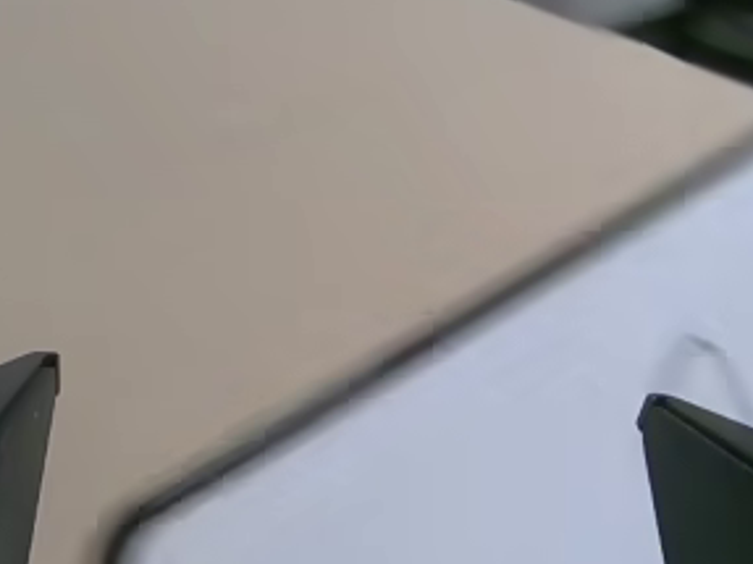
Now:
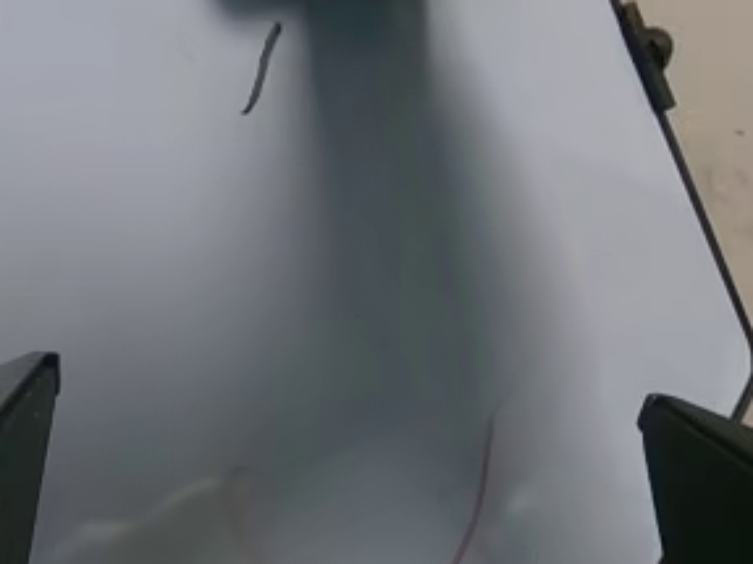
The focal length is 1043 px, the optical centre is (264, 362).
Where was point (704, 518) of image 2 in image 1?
on the gripper
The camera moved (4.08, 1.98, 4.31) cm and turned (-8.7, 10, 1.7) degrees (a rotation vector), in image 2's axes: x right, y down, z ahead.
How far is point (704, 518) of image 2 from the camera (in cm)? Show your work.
Match in image 1: it moves with the camera, so can't triangulate
Depth by eye ≈ 10.9 cm
